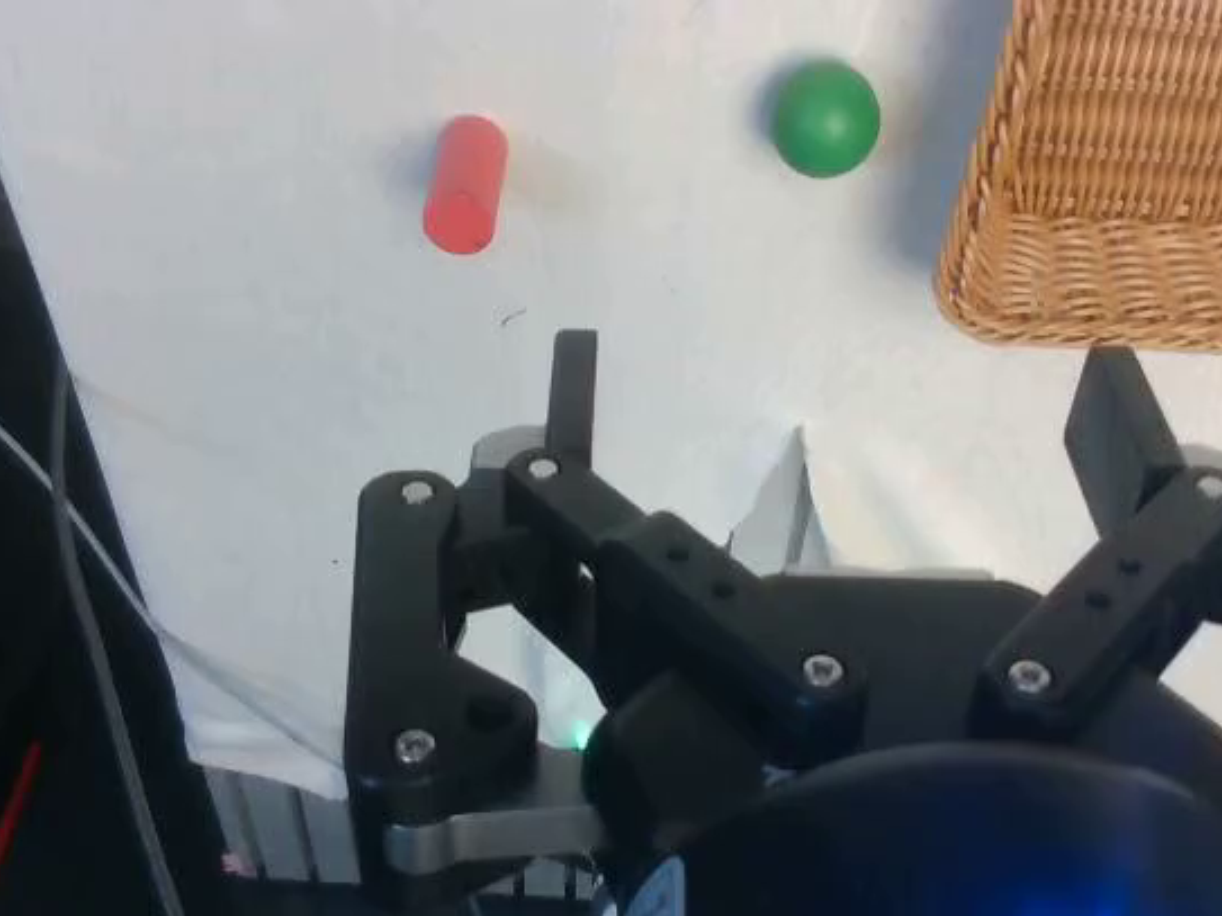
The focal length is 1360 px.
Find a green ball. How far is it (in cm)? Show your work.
Pixel: (824, 118)
Opposite edges: (775, 119), (878, 119)
Apparent size = 878 − 775 = 103 px
Physical size ≈ 4.0 cm
Distance = focal length × physical size ÷ apparent size = 1360 × 4.0 ÷ 103 = 52.8 cm
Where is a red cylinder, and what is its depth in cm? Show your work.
Pixel: (464, 185)
Opposite edges: (430, 177), (503, 191)
Apparent size = √((503 − 430)² + (191 − 177)²) = 74 px
Physical size ≈ 2.9 cm
Distance = focal length × physical size ÷ apparent size = 1360 × 2.9 ÷ 74 = 53.3 cm
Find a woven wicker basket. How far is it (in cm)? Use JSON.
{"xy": [1155, 169], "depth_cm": 56.7}
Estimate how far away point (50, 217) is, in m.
0.63
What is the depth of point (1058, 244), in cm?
58.5
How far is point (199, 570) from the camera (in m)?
0.81
